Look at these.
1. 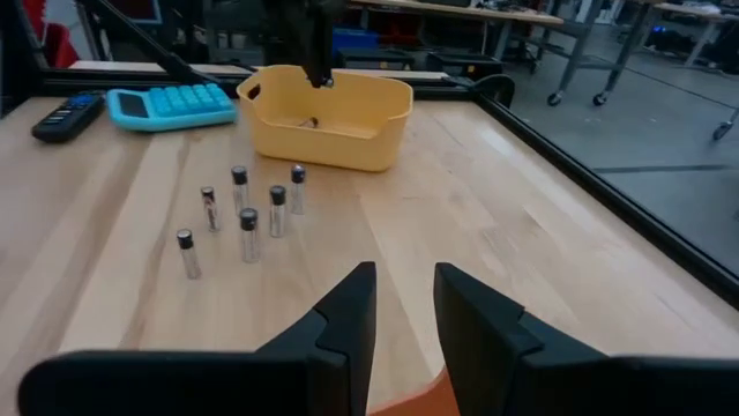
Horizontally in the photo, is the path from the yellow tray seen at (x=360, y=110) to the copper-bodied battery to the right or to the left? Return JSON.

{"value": "left"}

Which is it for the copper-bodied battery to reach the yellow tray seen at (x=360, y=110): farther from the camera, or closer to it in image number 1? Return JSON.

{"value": "farther"}

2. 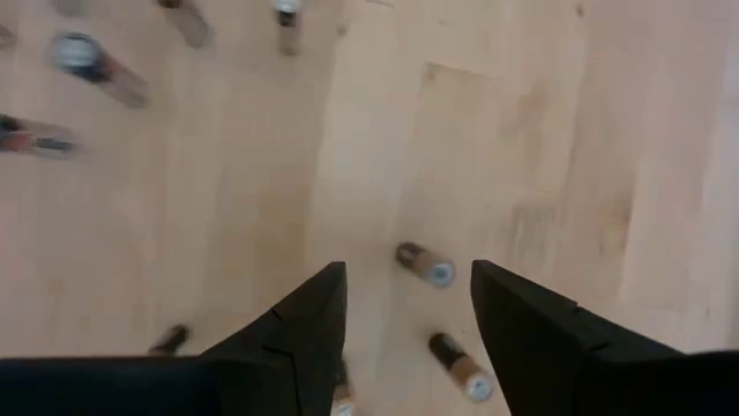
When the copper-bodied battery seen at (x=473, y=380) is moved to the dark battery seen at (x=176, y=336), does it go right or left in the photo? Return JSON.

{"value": "left"}

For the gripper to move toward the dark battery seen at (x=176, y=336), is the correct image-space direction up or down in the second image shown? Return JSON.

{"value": "down"}

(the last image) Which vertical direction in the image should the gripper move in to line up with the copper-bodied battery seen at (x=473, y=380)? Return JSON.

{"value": "down"}

